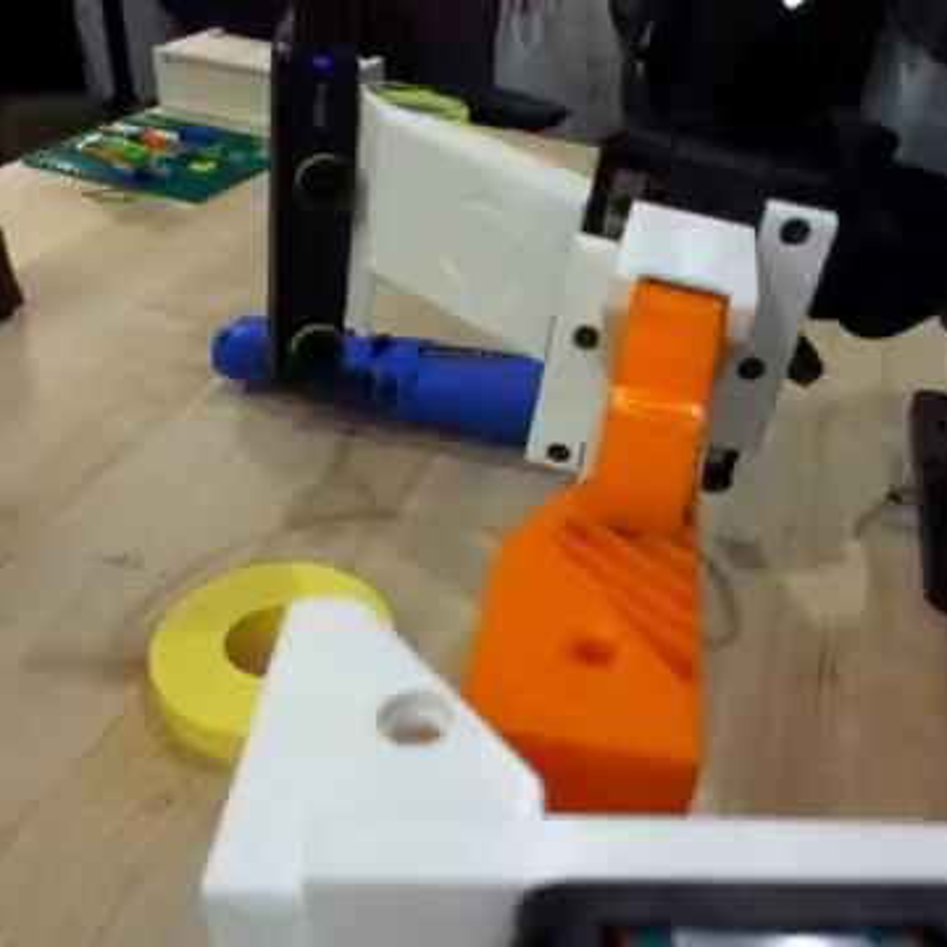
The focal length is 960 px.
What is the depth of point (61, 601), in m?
0.38
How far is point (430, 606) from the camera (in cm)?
40.0
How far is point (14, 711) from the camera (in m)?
0.34
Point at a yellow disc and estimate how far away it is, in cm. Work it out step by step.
Pixel: (214, 635)
Edges: (163, 718), (332, 572)
Apparent span = √((332 − 163)² + (718 − 572)²) = 223 px
Physical span ≈ 8.5 cm
Distance = focal length × physical span / apparent span = 960 × 8.5 / 223 = 36.6 cm
